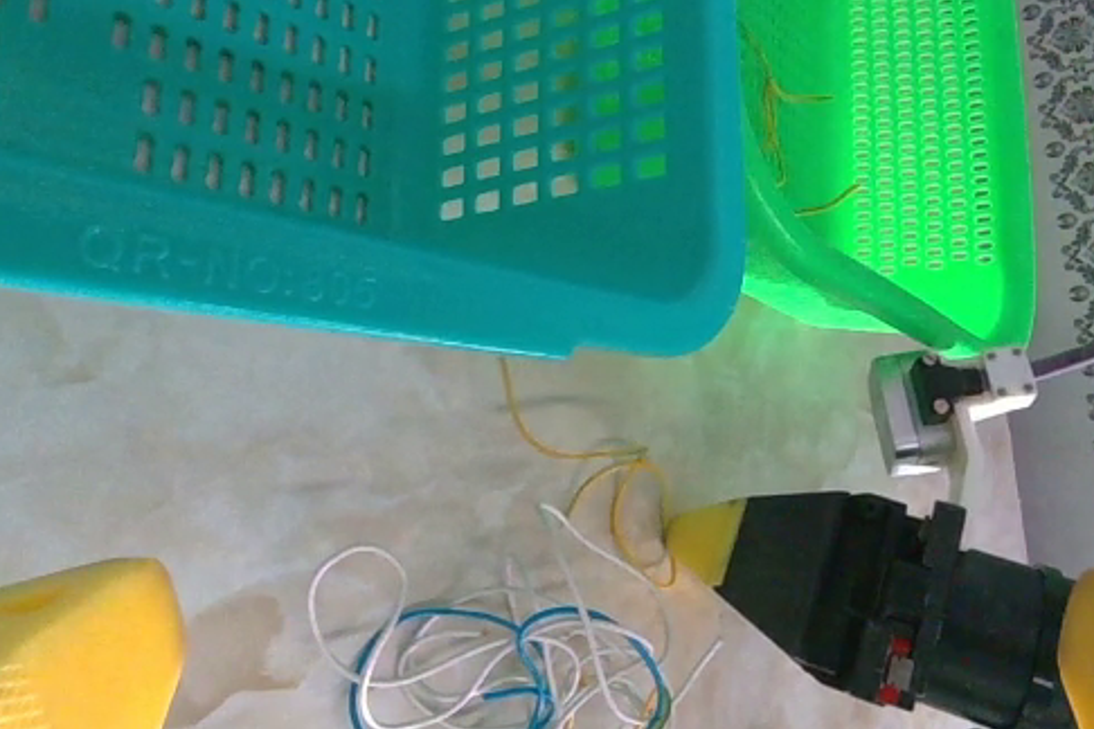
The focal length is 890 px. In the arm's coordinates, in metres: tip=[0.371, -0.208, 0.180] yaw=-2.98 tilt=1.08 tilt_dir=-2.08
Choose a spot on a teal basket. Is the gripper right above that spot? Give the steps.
Teal basket: pixel (325, 32)
Where the gripper would land: (62, 582)
Offset right in the image ≈ 0.040 m
Offset up in the image ≈ 0.157 m
Image right, in the arm's axes = (cos(yaw), sin(yaw)) = (cos(-2.98), sin(-2.98)) = (-0.987, -0.161)
Image up, in the arm's axes = (-sin(yaw), cos(yaw)) = (0.161, -0.987)
Move = offset right × image right + offset up × image up = 0.040 × (-0.987, -0.161) + 0.157 × (0.161, -0.987) = (-0.014, -0.161) m
Target = tip + move = (0.371, -0.208) + (-0.014, -0.161) = (0.357, -0.369) m
Length of the move = √((-0.014)² + (-0.161)²) = 0.162 m
Lined up (within 0.02 m)? 0.162 ≥ 0.02, so no
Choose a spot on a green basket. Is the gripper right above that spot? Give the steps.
Green basket: pixel (890, 217)
Where the gripper would land: (62, 582)
Offset right in the image ≈ 0.349 m
Offset up in the image ≈ 0.183 m
Image right, in the arm's axes = (cos(yaw), sin(yaw)) = (cos(-2.98), sin(-2.98)) = (-0.987, -0.161)
Image up, in the arm's axes = (-sin(yaw), cos(yaw)) = (0.161, -0.987)
Move = offset right × image right + offset up × image up = 0.349 × (-0.987, -0.161) + 0.183 × (0.161, -0.987) = (-0.315, -0.237) m
Target = tip + move = (0.371, -0.208) + (-0.315, -0.237) = (0.056, -0.445) m
Length of the move = √((-0.315)² + (-0.237)²) = 0.394 m
Lined up (within 0.02 m)? 0.394 ≥ 0.02, so no
